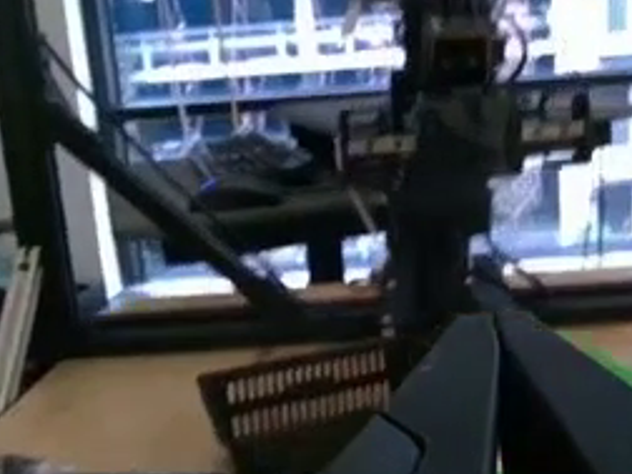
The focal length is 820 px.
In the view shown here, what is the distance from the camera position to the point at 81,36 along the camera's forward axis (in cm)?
356.7

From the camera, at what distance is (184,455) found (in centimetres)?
58.3

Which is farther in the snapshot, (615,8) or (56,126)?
(615,8)

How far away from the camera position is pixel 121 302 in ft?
2.857

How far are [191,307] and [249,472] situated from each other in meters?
0.360

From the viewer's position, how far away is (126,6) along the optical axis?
359.1 cm

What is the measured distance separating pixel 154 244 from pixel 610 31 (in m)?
3.040

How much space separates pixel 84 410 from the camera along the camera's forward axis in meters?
0.680

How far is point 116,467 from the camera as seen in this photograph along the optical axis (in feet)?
1.901

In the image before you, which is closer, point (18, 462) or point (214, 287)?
point (18, 462)

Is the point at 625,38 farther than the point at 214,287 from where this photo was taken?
Yes

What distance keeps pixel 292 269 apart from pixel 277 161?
208 millimetres

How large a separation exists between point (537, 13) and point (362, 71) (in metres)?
0.821

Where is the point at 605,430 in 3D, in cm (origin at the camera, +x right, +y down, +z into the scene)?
(2.5, 1.7, 6.9)

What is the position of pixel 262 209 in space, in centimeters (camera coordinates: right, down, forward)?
(-6.5, -3.7, 107.6)

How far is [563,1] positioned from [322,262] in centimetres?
280.7

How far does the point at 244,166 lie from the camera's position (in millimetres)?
1226

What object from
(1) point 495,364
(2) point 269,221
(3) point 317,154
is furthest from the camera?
(3) point 317,154

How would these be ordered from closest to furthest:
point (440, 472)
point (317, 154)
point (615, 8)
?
point (440, 472) < point (317, 154) < point (615, 8)

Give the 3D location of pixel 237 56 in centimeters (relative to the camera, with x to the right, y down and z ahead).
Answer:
(-32.9, -78.4, 358.2)

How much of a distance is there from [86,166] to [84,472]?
0.288 metres

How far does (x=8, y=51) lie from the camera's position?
2.406ft

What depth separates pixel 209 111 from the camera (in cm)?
365.1
